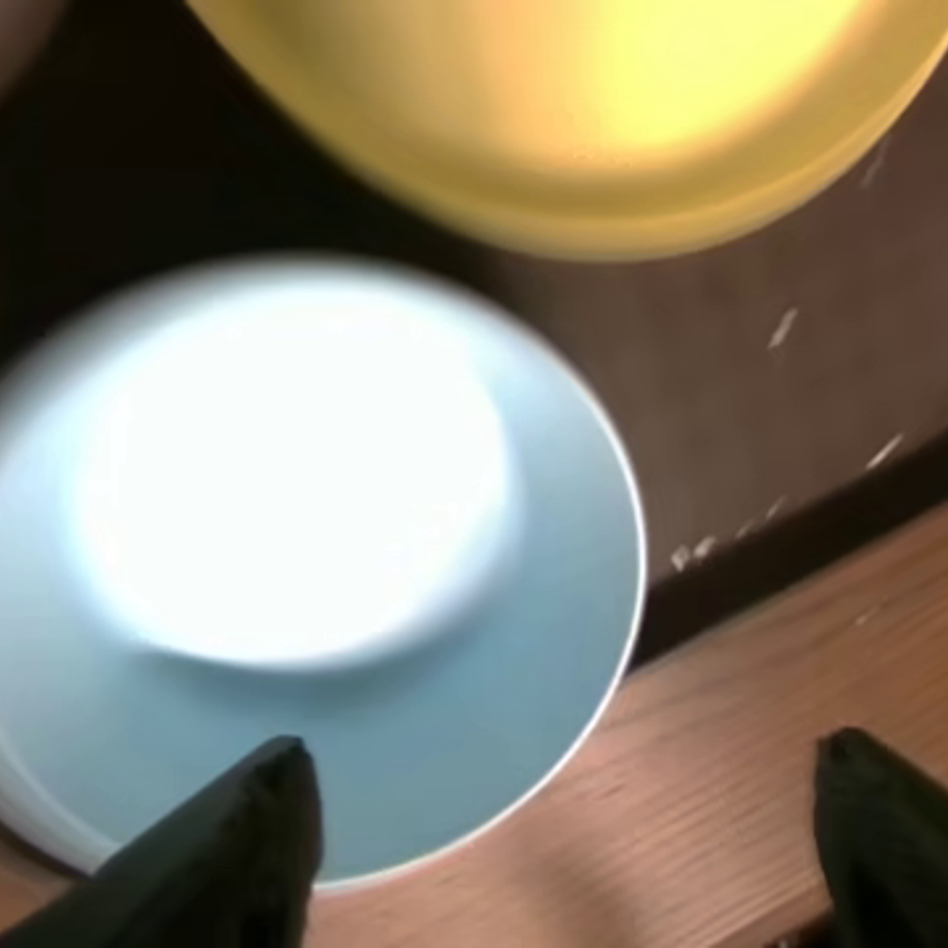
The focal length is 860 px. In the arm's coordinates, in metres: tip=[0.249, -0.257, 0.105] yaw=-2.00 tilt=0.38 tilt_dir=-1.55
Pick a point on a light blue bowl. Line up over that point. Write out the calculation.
Light blue bowl: pixel (90, 725)
Where the gripper would land: (394, 502)
Offset right in the image ≈ -0.062 m
Offset up in the image ≈ -0.033 m
Image right, in the arm's axes = (cos(yaw), sin(yaw)) = (cos(-2.00), sin(-2.00)) = (-0.416, -0.909)
Image up, in the arm's axes = (-sin(yaw), cos(yaw)) = (0.909, -0.416)
Move = offset right · image right + offset up · image up = -0.062 · (-0.416, -0.909) + (-0.033) · (0.909, -0.416) = (-0.004, 0.070) m
New position = tip + move = (0.249, -0.257) + (-0.004, 0.070) = (0.245, -0.187) m
Length of the move = √((-0.004)² + 0.070²) = 0.070 m
Lined up before moving (within 0.02 m)? 0.070 ≥ 0.02, so no
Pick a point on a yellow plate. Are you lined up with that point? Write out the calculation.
Yellow plate: pixel (593, 127)
Where the gripper would land: (394, 502)
Offset right in the image ≈ 0.047 m
Offset up in the image ≈ 0.078 m
Image right, in the arm's axes = (cos(yaw), sin(yaw)) = (cos(-2.00), sin(-2.00)) = (-0.416, -0.909)
Image up, in the arm's axes = (-sin(yaw), cos(yaw)) = (0.909, -0.416)
Move = offset right · image right + offset up · image up = 0.047 · (-0.416, -0.909) + 0.078 · (0.909, -0.416) = (0.051, -0.075) m
New position = tip + move = (0.249, -0.257) + (0.051, -0.075) = (0.300, -0.332) m
Length of the move = √(0.051² + (-0.075)²) = 0.091 m
Lined up (within 0.02 m)? 0.091 ≥ 0.02, so no
